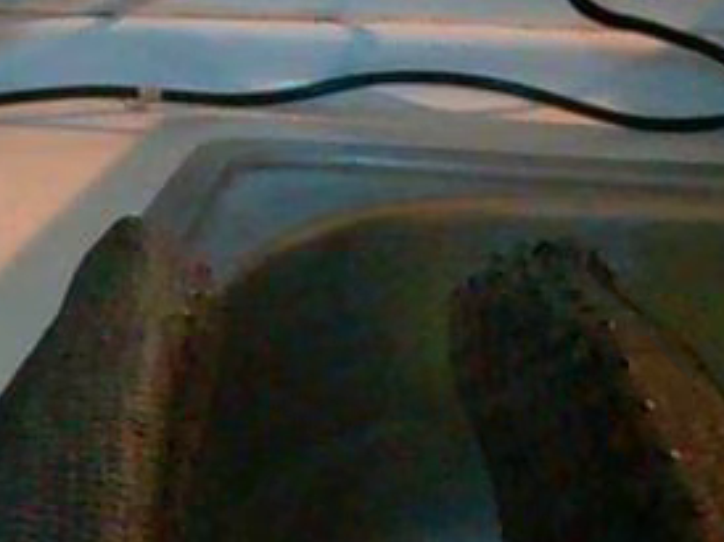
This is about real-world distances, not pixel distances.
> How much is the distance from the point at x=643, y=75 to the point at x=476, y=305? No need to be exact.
Looks like 34 cm.
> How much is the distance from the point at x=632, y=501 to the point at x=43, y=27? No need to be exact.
Looks like 42 cm.
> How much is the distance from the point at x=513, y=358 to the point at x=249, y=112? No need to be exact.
Looks like 34 cm.
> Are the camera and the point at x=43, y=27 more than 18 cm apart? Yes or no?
Yes.
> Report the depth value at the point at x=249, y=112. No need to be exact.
It's 42 cm away.
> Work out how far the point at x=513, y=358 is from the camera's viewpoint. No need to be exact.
I'd estimate 9 cm.
